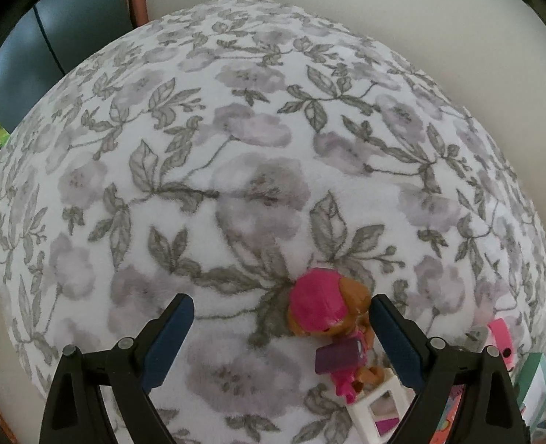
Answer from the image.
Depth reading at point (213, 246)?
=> 13.8cm.
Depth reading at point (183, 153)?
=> 15.9cm.
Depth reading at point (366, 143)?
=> 17.9cm.
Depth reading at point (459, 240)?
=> 15.4cm.
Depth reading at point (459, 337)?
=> 12.5cm.
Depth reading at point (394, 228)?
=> 15.2cm.
